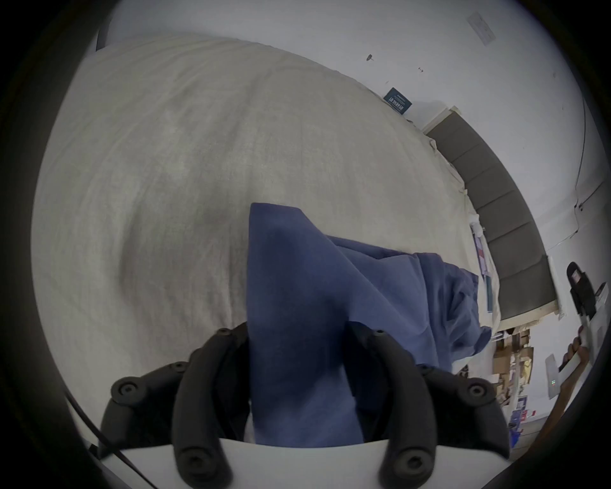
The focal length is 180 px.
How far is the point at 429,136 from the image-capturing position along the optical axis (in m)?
0.811

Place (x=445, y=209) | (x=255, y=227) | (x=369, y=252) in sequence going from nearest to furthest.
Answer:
(x=255, y=227)
(x=369, y=252)
(x=445, y=209)

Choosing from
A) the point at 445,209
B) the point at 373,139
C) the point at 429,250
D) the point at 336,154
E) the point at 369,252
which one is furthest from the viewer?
the point at 445,209

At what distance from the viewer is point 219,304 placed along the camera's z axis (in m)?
0.096

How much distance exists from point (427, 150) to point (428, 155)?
78 mm

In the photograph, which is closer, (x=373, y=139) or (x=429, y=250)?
(x=429, y=250)

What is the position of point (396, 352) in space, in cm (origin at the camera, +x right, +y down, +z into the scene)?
(4.3, 5.1, 6.9)

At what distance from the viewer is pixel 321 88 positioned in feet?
1.000

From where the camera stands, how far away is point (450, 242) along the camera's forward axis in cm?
31.1

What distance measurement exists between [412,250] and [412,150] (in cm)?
38.4

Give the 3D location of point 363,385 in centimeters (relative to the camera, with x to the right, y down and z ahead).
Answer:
(3.2, 7.9, 7.8)

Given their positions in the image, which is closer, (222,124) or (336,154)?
(222,124)

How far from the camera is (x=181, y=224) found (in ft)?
0.325

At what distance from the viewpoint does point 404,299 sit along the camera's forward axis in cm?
16.6

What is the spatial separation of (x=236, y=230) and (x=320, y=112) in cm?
24.8

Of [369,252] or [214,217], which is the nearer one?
[214,217]

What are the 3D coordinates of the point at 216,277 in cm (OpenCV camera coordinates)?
(-5.5, 2.0, 10.0)

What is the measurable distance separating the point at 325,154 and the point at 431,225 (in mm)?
237

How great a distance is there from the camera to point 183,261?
0.305ft

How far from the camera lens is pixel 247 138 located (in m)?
0.150

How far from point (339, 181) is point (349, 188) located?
0.015 meters

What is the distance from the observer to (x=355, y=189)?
0.199 meters
